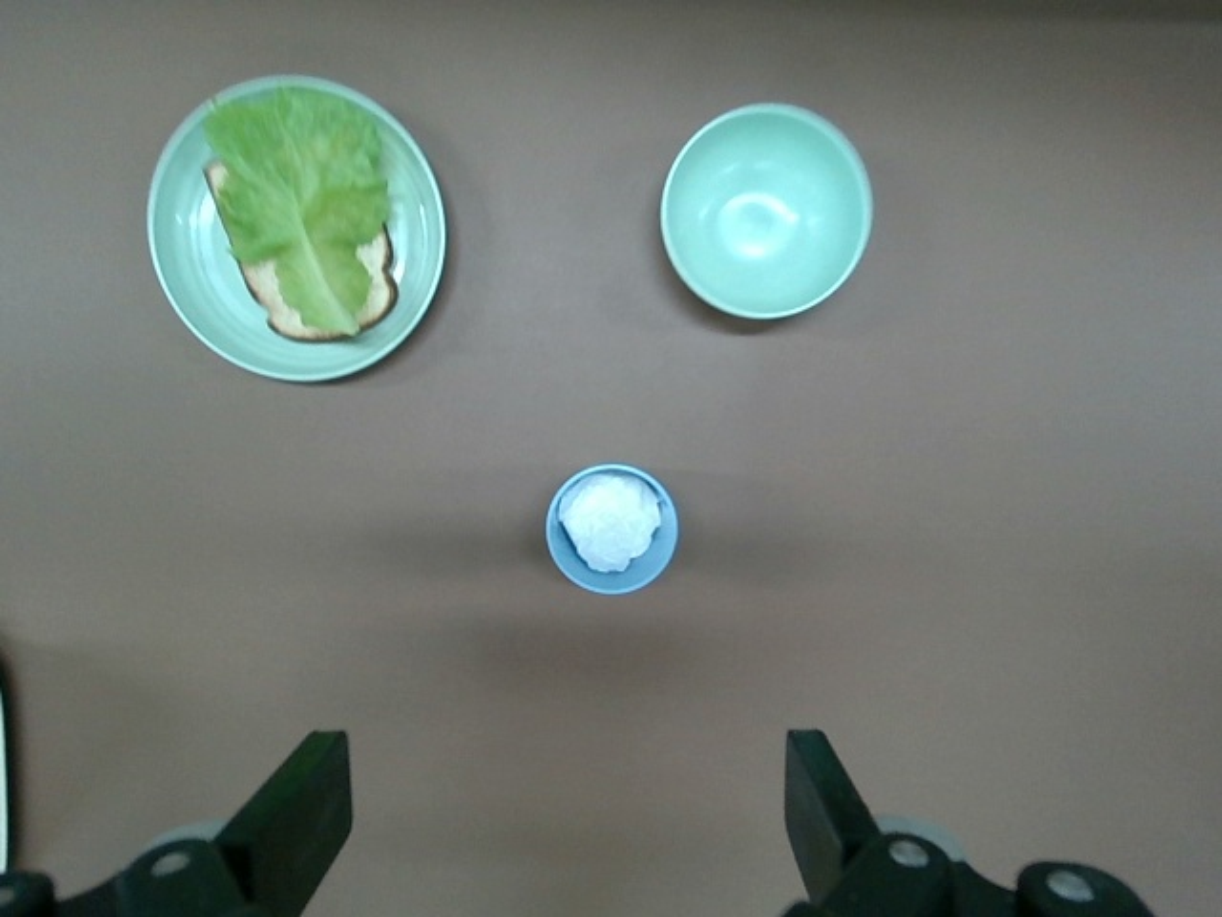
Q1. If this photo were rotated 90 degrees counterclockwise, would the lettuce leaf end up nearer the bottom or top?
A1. bottom

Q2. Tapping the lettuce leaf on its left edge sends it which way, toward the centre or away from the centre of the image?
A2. toward the centre

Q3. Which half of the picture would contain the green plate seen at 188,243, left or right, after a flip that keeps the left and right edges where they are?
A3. left

